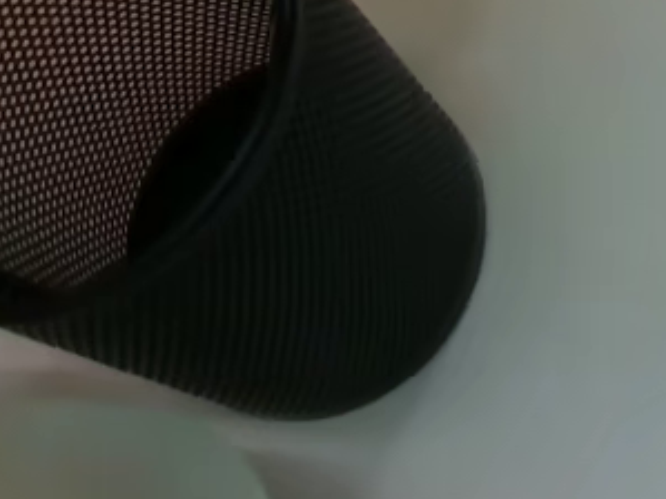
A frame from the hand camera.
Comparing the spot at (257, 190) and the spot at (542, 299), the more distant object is the spot at (542, 299).
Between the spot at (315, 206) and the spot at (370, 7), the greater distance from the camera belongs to the spot at (370, 7).
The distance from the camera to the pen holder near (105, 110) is 0.28 metres.
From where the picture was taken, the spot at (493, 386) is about 0.27 metres away.
